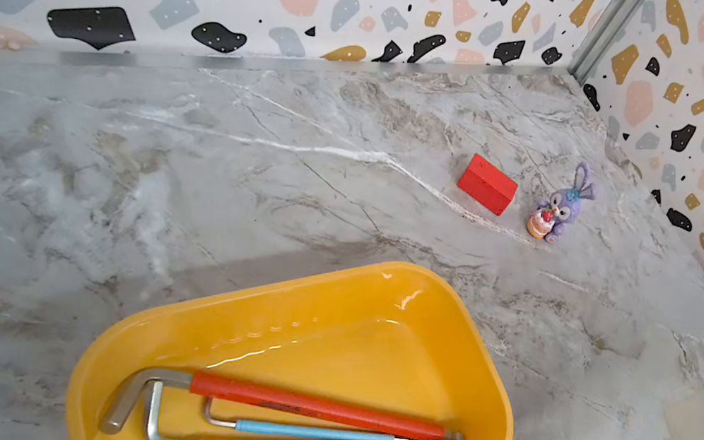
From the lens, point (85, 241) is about 14.9 in away.
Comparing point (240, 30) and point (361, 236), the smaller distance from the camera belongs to point (361, 236).
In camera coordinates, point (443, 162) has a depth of 21.0 in.
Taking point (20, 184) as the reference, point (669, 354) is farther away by 2.8 in.
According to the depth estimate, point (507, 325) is 16.9 in from the camera.
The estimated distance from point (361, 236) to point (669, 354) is 14.6 in.
